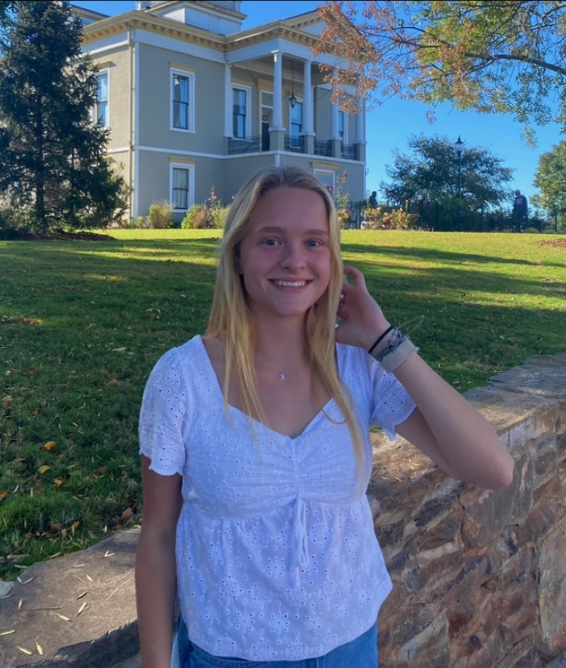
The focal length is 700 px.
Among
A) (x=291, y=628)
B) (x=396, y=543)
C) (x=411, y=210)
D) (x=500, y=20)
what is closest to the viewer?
(x=291, y=628)

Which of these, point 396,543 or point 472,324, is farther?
point 472,324

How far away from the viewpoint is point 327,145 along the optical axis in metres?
30.5

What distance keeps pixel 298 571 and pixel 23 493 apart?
176 centimetres

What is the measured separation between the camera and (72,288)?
7.22m

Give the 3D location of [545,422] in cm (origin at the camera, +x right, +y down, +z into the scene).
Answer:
(137, 46, 367)

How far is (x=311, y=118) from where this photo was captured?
28750mm

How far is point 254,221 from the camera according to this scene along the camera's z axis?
5.80ft

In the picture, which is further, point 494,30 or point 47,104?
point 47,104

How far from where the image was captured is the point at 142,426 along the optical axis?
5.37 ft

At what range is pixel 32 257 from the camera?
9.94 metres

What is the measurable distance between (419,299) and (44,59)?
12.9m

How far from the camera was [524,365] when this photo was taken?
16.1 feet

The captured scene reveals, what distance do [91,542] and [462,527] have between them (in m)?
1.61

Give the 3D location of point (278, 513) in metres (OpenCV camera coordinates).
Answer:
(-0.01, 0.41, 1.61)

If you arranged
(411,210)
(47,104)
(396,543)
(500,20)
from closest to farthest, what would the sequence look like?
(396,543) < (500,20) < (47,104) < (411,210)

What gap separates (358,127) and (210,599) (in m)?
31.8

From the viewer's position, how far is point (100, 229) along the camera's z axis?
18969 mm

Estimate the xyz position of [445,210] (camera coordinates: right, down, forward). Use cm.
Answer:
(562, -425, 2422)

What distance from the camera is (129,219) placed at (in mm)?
24188

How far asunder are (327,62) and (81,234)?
1757 centimetres

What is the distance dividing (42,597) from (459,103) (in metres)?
12.9
